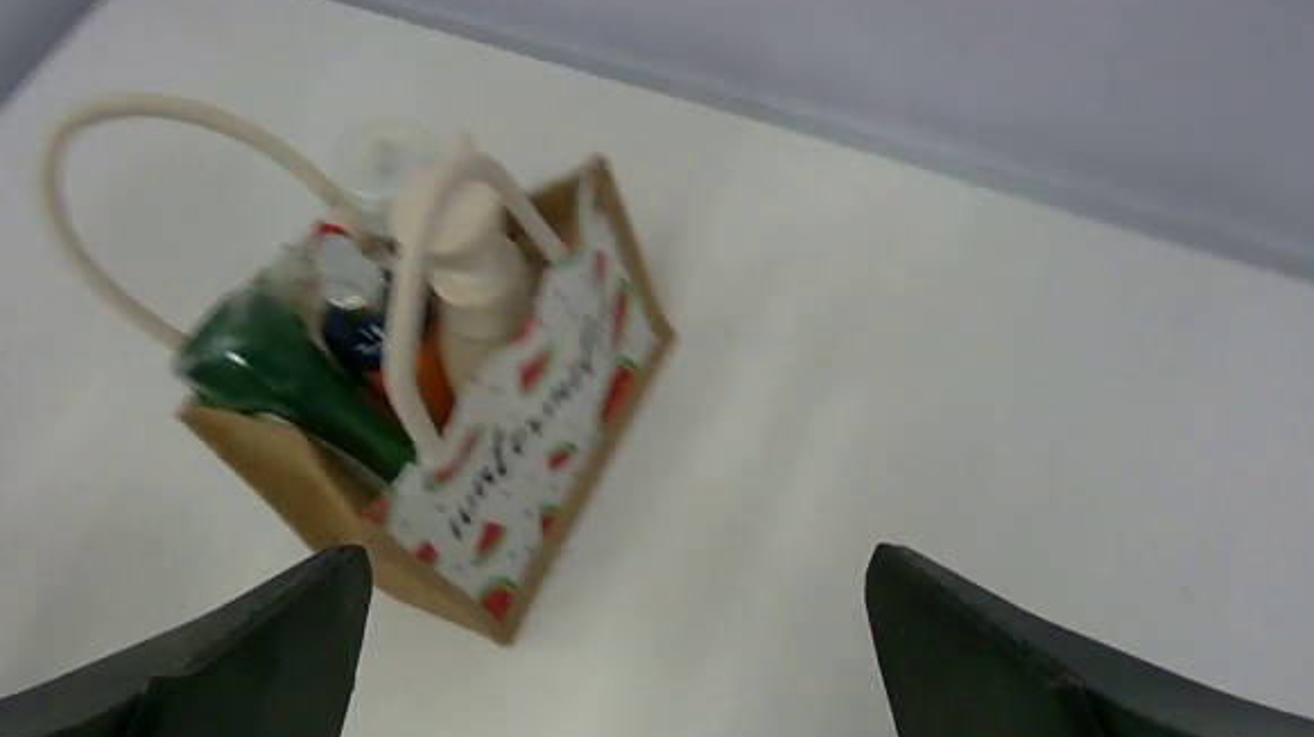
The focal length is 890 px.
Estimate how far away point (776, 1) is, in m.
0.553
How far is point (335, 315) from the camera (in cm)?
43.1
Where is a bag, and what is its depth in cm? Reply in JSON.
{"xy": [462, 536], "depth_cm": 44.6}
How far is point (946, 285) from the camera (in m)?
0.546
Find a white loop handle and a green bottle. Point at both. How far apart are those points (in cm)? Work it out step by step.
White loop handle: pixel (476, 168), depth ≈ 36.8 cm
Green bottle: pixel (249, 360), depth ≈ 38.4 cm
Offset in the image plane ≈ 12.8 cm
Depth offset = 38.4 − 36.8 = 1.6 cm
Straight-line distance = √(offset in the image plane² + depth offset²) = √(12.8² + 1.6²) = 12.9 cm
